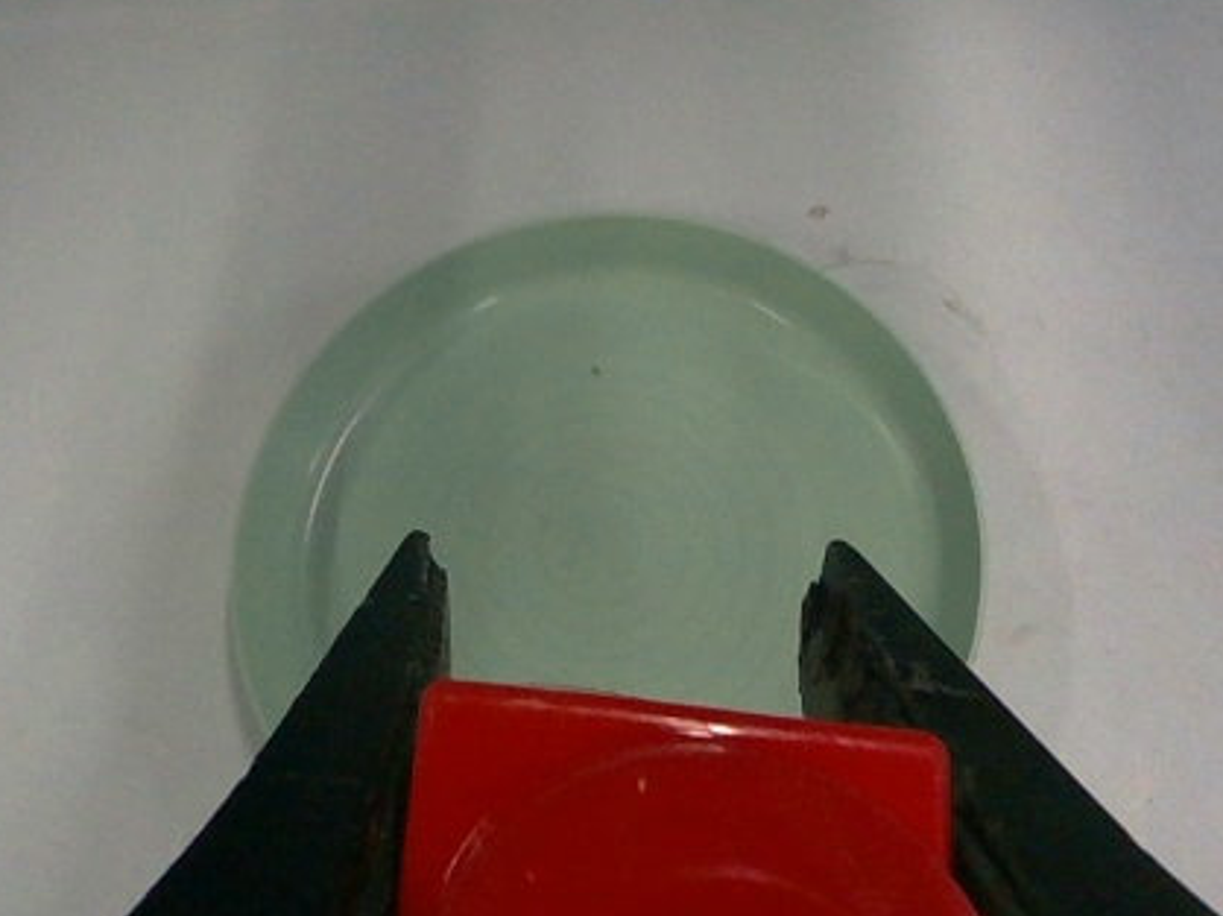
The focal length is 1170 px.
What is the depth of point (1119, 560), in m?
0.282
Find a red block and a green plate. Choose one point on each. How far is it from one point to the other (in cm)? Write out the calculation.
Red block: pixel (674, 844), depth ≈ 6.1 cm
Green plate: pixel (615, 431), depth ≈ 32.1 cm
Offset across the image ≈ 1.9 cm
Depth offset = 32.1 - 6.1 = 26.0 cm
Straight-line distance = √(offset across the image² + depth offset²) = √(1.9² + 26.0²) = 26.1 cm
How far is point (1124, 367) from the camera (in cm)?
31.0
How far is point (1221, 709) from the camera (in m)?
0.261
